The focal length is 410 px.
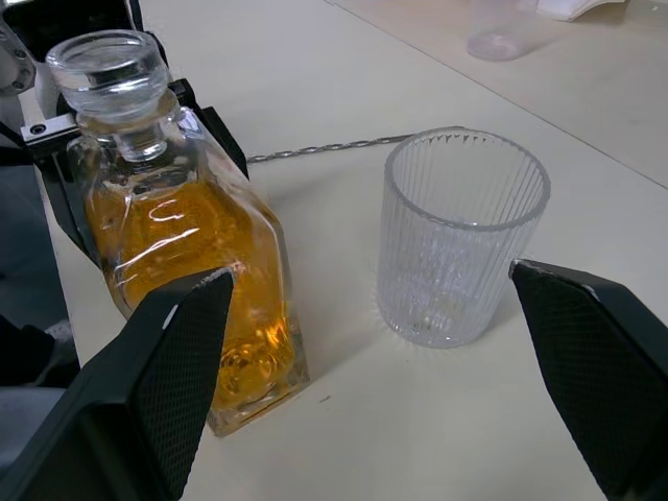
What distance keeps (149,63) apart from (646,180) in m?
0.335

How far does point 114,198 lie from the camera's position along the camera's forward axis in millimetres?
133

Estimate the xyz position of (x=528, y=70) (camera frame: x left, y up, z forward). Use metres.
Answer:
(-0.196, 0.181, 0.409)

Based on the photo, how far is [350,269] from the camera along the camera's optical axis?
253 mm

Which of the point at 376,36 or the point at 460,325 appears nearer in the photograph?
the point at 460,325

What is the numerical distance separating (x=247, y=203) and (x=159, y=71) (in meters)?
0.049

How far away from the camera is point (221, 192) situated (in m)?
0.140

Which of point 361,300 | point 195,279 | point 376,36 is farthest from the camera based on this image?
point 376,36

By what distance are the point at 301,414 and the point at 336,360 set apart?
0.033m

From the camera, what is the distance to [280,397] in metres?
0.198

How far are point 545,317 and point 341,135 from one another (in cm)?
27.9

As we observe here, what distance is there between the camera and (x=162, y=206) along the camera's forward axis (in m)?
0.133

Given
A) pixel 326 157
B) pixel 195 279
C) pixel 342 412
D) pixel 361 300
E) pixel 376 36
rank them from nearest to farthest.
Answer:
pixel 195 279 < pixel 342 412 < pixel 361 300 < pixel 326 157 < pixel 376 36

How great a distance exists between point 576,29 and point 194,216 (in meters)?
0.528

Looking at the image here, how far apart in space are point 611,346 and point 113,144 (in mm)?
135

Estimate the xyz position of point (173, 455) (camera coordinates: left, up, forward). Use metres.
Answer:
(0.027, -0.035, 0.068)

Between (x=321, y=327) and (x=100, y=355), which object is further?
(x=321, y=327)

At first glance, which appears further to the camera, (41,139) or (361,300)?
(361,300)

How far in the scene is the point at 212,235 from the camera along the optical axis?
5.45 inches

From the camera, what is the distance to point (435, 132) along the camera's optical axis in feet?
0.608

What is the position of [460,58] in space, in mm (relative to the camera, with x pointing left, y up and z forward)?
(-134, 202, 429)

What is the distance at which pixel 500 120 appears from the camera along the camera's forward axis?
1.151 feet

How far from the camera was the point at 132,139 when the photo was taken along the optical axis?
123 millimetres
